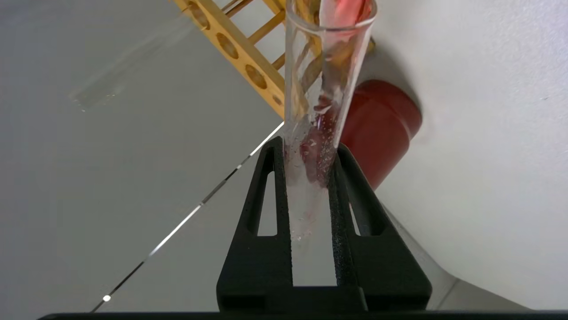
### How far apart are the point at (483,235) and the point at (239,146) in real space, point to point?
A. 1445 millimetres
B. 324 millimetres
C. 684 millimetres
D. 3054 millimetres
B

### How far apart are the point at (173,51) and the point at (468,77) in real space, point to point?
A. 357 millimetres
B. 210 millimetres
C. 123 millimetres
A

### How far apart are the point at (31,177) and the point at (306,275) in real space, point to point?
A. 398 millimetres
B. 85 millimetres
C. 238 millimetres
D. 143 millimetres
A

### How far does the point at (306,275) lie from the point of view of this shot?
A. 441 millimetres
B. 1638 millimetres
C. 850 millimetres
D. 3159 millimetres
A

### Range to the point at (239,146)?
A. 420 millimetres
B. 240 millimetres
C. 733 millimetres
A

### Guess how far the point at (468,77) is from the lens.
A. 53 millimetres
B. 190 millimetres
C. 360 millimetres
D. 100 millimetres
B

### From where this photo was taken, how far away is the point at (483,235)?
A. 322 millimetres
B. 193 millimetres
A

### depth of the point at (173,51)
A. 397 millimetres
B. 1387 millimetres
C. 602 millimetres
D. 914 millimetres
A

